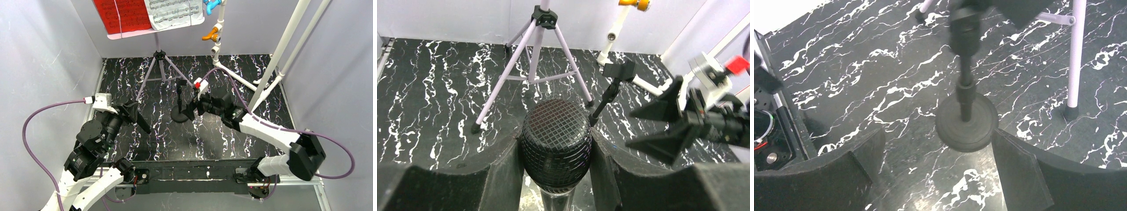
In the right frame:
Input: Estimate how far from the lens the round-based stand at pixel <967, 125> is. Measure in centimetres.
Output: Roughly 33.6 cm.
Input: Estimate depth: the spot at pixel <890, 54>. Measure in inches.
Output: Depth: 16.3 in.
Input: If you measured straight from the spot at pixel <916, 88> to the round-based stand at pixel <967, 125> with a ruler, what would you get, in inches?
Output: The distance is about 4.9 in.
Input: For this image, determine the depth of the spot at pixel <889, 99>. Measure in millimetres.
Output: Its depth is about 377 mm.
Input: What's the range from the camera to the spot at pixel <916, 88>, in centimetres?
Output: The camera is 37.7 cm from the spot at pixel <916, 88>.
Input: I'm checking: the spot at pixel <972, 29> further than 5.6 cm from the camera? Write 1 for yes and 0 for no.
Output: 1
